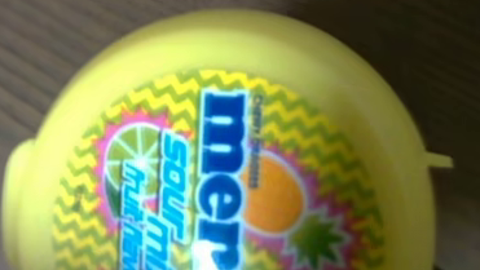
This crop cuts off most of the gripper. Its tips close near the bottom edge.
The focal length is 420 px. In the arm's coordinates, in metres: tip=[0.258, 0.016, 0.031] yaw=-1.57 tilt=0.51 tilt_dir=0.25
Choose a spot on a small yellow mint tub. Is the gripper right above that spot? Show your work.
Small yellow mint tub: at (218, 213)
Where the gripper would land: (244, 259)
Offset right in the picture ≈ 0.002 m
Offset up in the picture ≈ 0.017 m
Picture right, in the arm's axes = (cos(yaw), sin(yaw)) = (cos(-1.57), sin(-1.57)) = (0.001, -1.000)
Picture up, in the arm's axes = (-sin(yaw), cos(yaw)) = (1.000, 0.001)
Move = offset right × picture right + offset up × picture up = 0.002 × (0.001, -1.000) + 0.017 × (1.000, 0.001) = (0.017, -0.002) m
Target = tip + move = (0.258, 0.016) + (0.017, -0.002) = (0.275, 0.014) m
Length of the move = √(0.017² + (-0.002)²) = 0.017 m
Lined up (within 0.02 m)? 0.017 < 0.02, so yes
